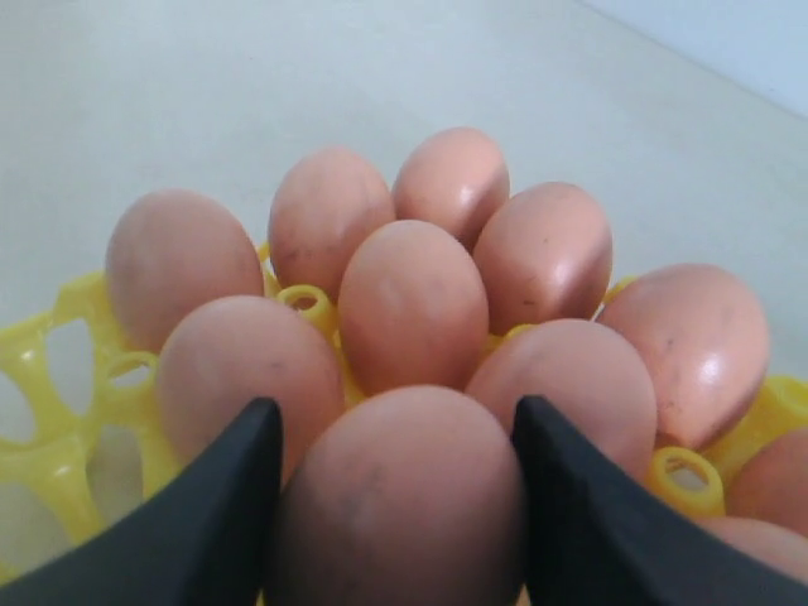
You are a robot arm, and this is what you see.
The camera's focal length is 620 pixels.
**Want the tray at (76, 316) farther from the image centre? Push it from which side, left or right?**
Right

**Hit the tray at (76, 316) from its left side, as seen in the image: would it move toward the picture's middle?**
Yes

